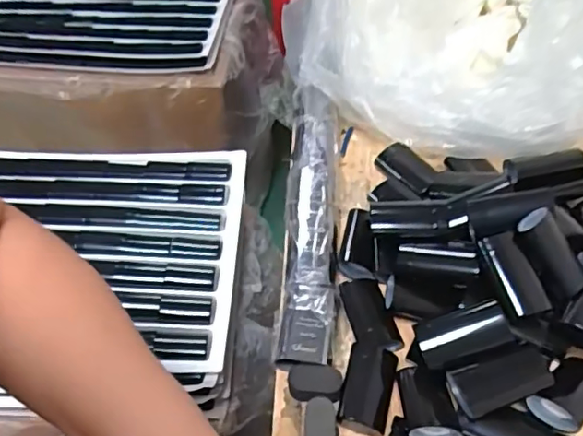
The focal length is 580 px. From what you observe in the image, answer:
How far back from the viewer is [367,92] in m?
0.52

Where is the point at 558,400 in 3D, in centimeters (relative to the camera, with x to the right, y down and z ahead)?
(17.3, 11.9, 38.5)

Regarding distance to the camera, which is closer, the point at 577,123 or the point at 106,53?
the point at 577,123

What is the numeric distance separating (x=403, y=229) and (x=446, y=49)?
24.5 centimetres

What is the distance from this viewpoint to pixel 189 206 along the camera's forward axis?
767mm

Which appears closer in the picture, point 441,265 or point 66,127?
point 441,265

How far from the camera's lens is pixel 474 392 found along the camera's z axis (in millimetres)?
378

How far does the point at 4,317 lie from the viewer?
0.28 m

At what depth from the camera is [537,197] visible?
448mm

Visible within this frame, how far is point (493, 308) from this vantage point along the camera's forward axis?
39.8cm

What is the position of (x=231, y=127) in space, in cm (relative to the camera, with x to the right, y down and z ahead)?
(-12.2, -17.9, 117.7)

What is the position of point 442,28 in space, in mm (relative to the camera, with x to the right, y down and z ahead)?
(150, -190, 617)

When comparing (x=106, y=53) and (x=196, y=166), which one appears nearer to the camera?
(x=196, y=166)

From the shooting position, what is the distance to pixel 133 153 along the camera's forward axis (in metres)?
0.83

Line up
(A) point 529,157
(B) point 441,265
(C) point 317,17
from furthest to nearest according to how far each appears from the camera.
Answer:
1. (C) point 317,17
2. (A) point 529,157
3. (B) point 441,265

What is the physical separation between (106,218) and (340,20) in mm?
388

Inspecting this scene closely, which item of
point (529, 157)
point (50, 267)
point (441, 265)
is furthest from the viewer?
point (529, 157)

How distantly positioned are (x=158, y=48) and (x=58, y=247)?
86.9 cm

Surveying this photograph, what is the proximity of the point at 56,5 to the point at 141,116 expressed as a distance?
343 mm

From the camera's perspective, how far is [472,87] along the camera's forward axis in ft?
1.62

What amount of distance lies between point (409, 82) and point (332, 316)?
22.2 centimetres

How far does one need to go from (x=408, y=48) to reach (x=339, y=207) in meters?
0.15

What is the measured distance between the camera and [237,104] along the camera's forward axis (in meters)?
1.17
